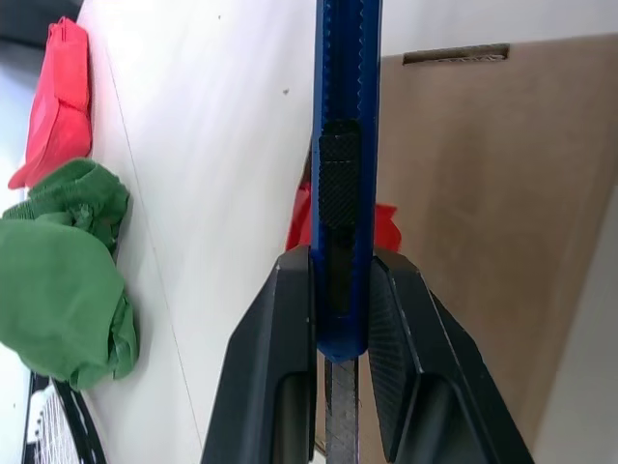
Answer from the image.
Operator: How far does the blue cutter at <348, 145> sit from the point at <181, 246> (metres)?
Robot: Around 0.270 metres.
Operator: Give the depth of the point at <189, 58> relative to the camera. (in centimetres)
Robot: I'd estimate 35.2 centimetres.
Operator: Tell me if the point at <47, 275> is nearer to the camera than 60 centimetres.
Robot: yes
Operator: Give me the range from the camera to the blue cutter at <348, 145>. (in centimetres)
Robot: Its depth is about 8.0 centimetres.
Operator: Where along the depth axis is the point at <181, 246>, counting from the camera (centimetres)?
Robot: Approximately 32.2 centimetres.
